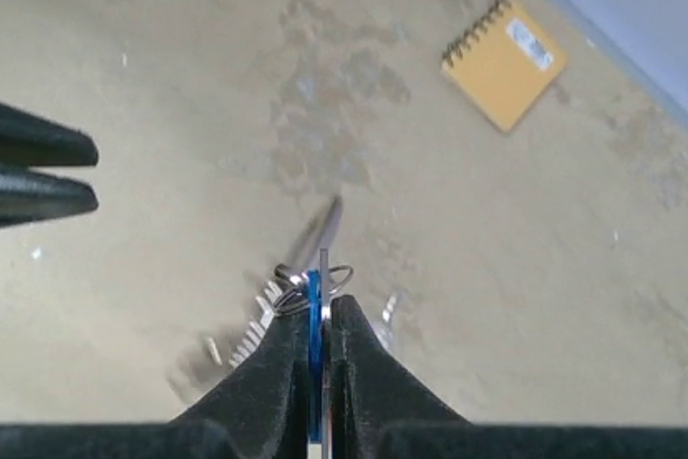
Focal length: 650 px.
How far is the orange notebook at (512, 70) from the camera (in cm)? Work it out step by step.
Actual size ≈ 8.4 cm
Endpoints: (471, 27), (537, 96)
Size in the image = √((537 − 471)² + (96 − 27)²) = 95 px
Distance = focal length × actual size / size in the image = 650 × 8.4 / 95 = 57.5 cm
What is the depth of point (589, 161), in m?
0.579
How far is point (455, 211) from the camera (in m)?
0.531
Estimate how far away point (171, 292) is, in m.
0.457
